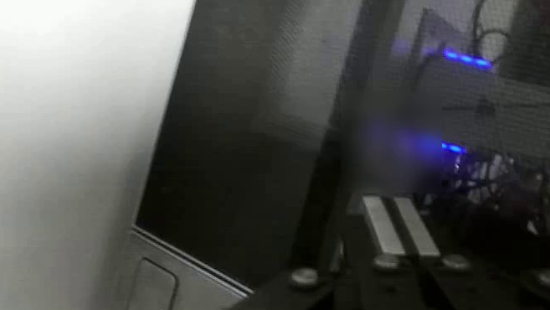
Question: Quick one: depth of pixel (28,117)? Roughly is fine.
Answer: 28 cm

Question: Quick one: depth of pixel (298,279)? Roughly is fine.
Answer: 12 cm

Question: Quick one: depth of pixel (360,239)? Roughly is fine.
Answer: 15 cm

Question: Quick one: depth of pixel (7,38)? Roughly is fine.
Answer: 26 cm

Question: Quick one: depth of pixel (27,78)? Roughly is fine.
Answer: 27 cm

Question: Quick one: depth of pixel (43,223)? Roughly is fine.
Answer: 30 cm

